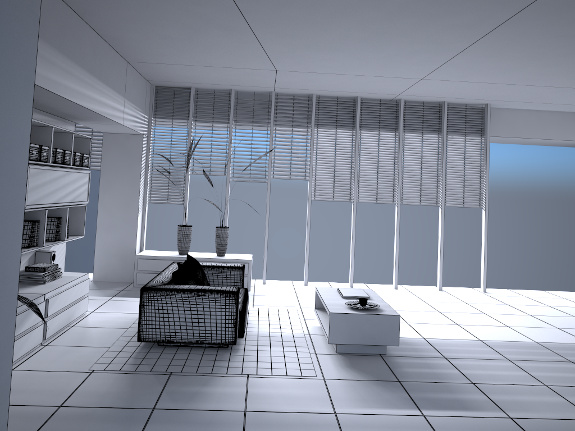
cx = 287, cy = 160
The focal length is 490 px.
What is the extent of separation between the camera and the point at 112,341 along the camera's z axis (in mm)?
4601

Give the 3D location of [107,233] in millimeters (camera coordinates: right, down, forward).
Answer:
(-2692, 1088, 7404)

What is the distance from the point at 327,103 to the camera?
809cm

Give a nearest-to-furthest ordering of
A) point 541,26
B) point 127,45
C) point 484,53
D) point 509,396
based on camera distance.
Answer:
1. point 509,396
2. point 541,26
3. point 484,53
4. point 127,45

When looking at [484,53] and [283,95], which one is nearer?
[484,53]

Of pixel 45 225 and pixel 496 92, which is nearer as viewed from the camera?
pixel 45 225

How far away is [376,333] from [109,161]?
190 inches

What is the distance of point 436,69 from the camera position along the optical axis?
610cm

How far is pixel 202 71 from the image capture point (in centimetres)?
681

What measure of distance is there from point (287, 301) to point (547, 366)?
3.17 meters

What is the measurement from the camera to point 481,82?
6.66 m

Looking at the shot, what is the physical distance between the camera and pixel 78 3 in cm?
442

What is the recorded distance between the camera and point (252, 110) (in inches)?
315

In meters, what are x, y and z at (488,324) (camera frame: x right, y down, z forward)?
(2.39, 1.95, 5.89)

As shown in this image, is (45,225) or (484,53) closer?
(45,225)

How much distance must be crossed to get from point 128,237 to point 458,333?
15.6 feet

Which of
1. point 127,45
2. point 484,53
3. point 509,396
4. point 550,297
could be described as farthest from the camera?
point 550,297

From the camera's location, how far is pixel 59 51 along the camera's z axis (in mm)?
4353

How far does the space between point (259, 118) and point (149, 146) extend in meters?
1.79

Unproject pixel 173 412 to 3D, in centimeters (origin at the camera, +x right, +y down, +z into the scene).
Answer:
(-74, 164, 323)

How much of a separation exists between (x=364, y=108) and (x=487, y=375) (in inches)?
188

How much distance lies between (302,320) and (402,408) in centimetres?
230

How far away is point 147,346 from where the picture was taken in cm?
450
